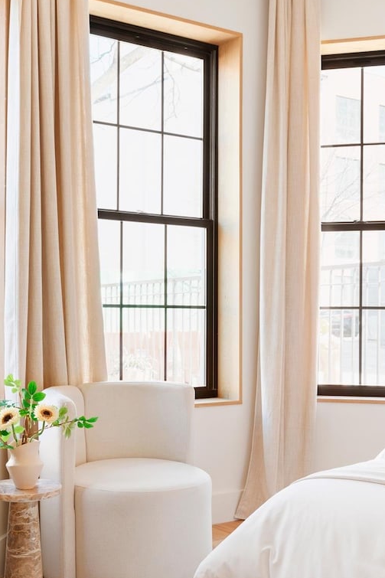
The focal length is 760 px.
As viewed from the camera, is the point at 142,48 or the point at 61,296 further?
the point at 142,48

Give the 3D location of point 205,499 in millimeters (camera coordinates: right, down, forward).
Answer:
(55, 894, 3189)

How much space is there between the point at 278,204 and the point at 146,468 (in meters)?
1.78

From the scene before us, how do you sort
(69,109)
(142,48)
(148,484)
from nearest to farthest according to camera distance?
1. (148,484)
2. (69,109)
3. (142,48)

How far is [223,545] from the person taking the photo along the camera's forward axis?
233cm

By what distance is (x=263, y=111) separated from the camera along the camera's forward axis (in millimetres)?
4510

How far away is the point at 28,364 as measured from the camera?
3426 millimetres

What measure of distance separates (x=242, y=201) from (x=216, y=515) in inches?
70.5

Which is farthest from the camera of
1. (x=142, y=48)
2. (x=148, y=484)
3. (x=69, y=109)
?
(x=142, y=48)

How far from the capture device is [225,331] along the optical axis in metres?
4.47

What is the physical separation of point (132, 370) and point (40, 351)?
2.77ft

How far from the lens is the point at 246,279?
14.5ft

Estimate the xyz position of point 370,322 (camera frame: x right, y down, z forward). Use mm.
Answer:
(1075, 203, 4573)

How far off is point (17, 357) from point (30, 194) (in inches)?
29.0

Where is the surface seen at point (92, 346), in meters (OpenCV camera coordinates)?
(-0.48, 0.28, 3.66)

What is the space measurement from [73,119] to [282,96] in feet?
4.37

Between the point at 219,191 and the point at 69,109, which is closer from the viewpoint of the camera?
the point at 69,109

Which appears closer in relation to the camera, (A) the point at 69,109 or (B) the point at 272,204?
(A) the point at 69,109

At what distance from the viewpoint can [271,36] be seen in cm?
443

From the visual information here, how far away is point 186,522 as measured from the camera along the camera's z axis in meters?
3.09

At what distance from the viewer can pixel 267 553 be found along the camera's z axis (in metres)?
2.18

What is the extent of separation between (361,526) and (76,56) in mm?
2607

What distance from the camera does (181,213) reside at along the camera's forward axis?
4443 mm
